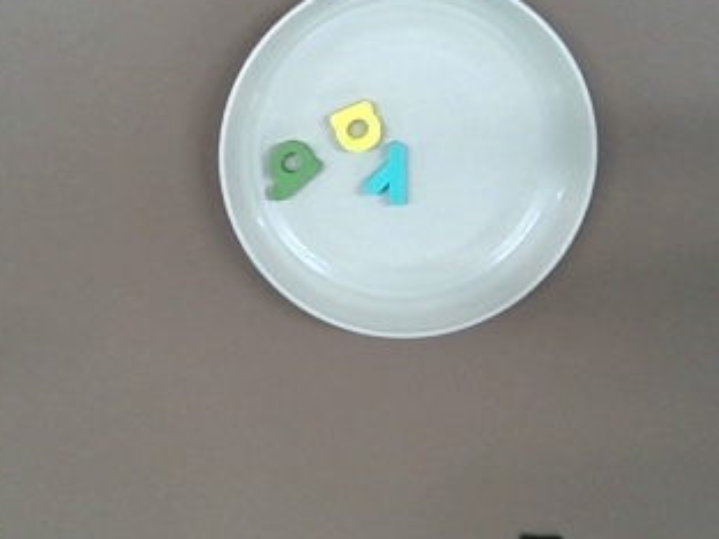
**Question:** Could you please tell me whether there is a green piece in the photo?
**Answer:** Yes, there is a green piece in the photo.

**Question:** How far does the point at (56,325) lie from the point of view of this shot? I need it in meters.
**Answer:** 0.517 metres or so.

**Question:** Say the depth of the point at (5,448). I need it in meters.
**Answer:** It's roughly 0.542 metres from the lens.

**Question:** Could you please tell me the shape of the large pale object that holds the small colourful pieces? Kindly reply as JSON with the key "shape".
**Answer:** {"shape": "round"}

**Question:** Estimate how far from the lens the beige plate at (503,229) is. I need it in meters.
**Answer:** 0.500 metres or so.

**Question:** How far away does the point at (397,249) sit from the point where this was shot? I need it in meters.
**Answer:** That's 0.504 metres.

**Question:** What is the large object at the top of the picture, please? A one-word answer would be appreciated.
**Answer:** Plate

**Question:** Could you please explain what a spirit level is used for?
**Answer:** A spirit level is used to check whether a surface is perfectly horizontal or vertical.

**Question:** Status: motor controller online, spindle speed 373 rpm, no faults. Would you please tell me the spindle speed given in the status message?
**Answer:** 373 rpm

